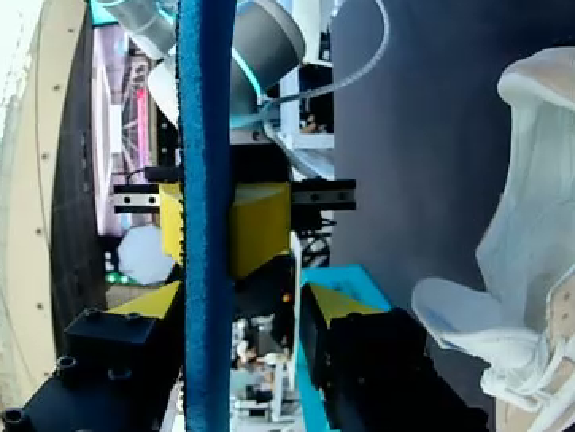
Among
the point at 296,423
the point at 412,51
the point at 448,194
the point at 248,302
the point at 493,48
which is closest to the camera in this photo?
the point at 248,302

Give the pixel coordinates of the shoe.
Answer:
(566, 229)

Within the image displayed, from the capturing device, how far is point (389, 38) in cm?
52.1

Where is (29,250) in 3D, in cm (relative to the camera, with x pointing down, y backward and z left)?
(74.8, -423.6, 406.5)

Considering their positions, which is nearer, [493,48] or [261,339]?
[493,48]

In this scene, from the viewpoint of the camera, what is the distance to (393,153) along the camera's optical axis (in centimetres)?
57.8

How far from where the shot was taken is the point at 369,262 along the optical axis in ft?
2.357

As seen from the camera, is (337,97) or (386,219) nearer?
(386,219)

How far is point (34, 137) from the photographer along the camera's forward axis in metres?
4.143

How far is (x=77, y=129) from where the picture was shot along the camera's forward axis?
4.852 meters

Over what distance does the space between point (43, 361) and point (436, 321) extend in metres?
6.383

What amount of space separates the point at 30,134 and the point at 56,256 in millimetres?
2086

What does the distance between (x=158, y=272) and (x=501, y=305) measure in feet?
17.109

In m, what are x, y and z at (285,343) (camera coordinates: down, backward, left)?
(0.942, -2.349, -0.003)

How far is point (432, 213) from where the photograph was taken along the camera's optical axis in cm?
44.5

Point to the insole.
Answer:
(208, 54)

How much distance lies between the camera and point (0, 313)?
3.791 metres

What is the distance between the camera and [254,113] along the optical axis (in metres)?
0.340

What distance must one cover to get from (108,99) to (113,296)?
12.740 feet
